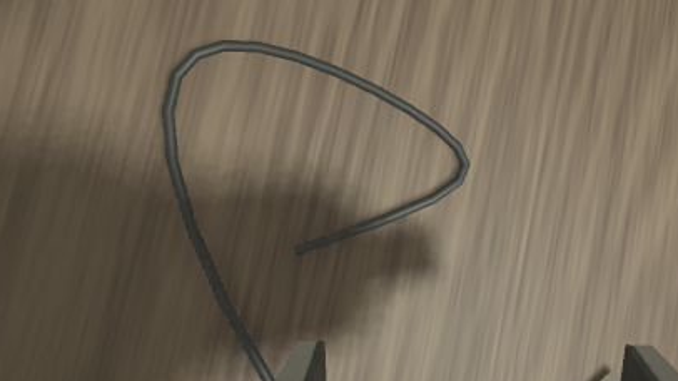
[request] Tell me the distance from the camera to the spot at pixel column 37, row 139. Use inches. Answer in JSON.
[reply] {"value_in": 7.5}
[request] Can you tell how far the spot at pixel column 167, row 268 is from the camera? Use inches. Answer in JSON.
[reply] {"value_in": 7.6}
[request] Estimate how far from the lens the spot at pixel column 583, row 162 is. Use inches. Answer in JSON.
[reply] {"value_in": 8.4}
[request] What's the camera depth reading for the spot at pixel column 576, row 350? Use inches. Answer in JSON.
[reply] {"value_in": 8.2}
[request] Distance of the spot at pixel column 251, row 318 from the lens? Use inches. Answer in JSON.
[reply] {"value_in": 7.7}
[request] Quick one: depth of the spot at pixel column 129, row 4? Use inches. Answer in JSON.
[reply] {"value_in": 7.8}
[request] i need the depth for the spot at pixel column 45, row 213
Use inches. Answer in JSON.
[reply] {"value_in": 7.5}
